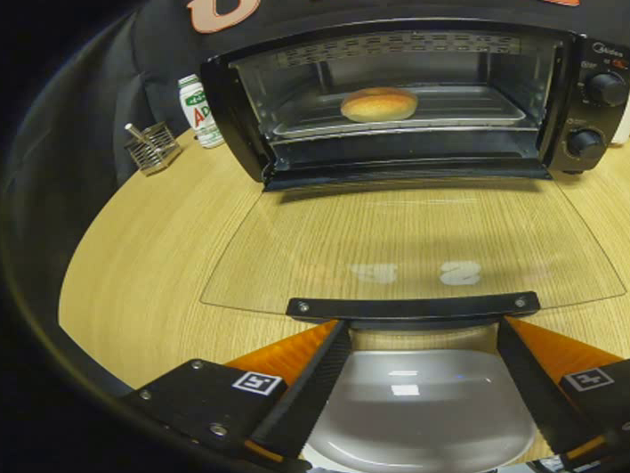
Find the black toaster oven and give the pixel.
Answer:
[416,102]

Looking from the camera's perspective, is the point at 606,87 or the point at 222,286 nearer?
the point at 606,87

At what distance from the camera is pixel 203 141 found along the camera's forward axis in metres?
0.566

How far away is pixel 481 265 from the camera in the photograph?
181 millimetres

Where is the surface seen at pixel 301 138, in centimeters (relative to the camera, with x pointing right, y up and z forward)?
(-1.9, 10.5, 26.5)

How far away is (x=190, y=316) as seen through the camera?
23.5 cm

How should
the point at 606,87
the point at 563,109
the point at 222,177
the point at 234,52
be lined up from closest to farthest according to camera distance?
the point at 606,87, the point at 563,109, the point at 234,52, the point at 222,177

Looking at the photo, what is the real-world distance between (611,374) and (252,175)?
1.133 ft

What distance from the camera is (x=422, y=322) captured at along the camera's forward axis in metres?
0.147

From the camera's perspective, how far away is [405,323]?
15.1 cm

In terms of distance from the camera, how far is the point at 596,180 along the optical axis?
19.4 cm

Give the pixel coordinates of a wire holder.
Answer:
[151,148]

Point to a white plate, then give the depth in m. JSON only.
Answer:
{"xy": [416, 414], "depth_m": 0.120}

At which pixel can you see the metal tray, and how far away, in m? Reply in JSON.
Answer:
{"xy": [468, 111], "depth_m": 0.223}

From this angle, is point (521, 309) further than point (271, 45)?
No

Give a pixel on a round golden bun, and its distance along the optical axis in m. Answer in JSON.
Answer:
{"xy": [380, 104], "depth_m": 0.228}

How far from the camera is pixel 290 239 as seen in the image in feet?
0.871

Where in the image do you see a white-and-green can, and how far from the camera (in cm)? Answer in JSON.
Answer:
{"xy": [200, 111], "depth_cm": 50.6}

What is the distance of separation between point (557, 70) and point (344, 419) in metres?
0.309

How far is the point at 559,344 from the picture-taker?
81 millimetres

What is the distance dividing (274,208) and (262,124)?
0.331 feet

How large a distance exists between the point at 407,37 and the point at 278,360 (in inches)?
9.87

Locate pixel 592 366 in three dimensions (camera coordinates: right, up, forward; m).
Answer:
(0.091, -0.058, 0.057)
